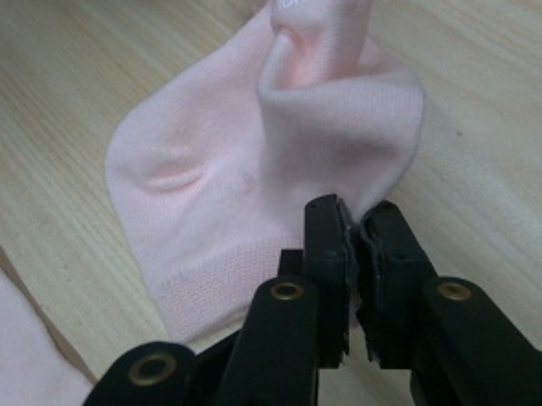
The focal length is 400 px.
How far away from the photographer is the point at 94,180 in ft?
0.47

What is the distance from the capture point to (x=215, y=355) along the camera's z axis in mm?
66

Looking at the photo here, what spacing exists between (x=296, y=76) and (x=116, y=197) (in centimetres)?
6.5

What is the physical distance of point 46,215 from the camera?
143mm

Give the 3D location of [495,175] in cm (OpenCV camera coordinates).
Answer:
(6.6, -0.8, 11.2)

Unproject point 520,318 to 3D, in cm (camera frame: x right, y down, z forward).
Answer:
(6.8, 3.2, 10.2)

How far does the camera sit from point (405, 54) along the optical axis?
127 millimetres

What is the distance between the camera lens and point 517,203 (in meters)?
0.11

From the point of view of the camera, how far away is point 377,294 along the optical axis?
70 mm

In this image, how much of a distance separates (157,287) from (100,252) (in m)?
0.04

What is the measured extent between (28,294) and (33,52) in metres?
0.09

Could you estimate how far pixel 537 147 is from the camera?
11.0cm

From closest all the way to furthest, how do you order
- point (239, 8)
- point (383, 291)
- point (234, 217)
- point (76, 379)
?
point (383, 291)
point (234, 217)
point (76, 379)
point (239, 8)

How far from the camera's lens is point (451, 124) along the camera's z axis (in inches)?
4.65

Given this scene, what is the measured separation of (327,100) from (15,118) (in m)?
0.14

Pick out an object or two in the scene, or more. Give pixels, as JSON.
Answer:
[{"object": "sock", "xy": [263, 138]}]

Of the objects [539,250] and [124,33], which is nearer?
[539,250]

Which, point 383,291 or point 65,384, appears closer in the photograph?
point 383,291
